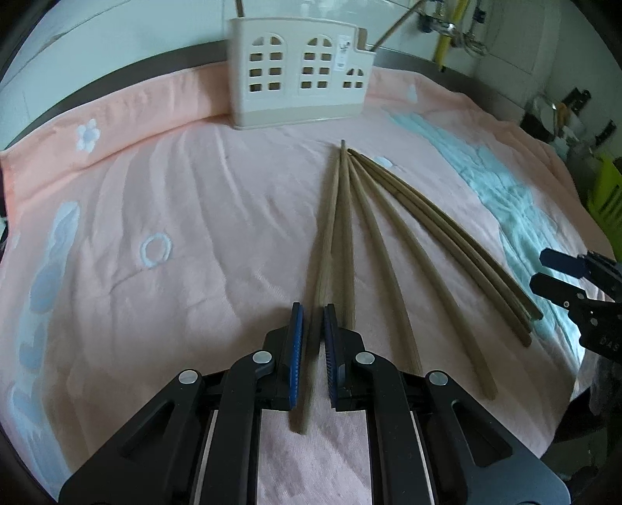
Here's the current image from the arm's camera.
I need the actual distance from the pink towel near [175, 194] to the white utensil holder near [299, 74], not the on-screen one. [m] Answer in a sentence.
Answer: Going straight from the pink towel near [175, 194] to the white utensil holder near [299, 74] covers 0.194 meters.
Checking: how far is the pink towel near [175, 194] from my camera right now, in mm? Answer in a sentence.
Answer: The distance between the lens and the pink towel near [175, 194] is 175 millimeters.
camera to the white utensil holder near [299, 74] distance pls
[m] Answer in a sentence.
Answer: The distance from the camera to the white utensil holder near [299, 74] is 0.224 meters.
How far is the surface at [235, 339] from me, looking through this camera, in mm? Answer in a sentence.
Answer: Seen from the camera, the surface at [235, 339] lies at a depth of 114 millimeters.
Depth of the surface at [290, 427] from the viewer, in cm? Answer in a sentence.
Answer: The distance between the lens and the surface at [290, 427] is 9.0 centimeters.
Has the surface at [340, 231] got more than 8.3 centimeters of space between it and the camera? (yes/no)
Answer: Yes
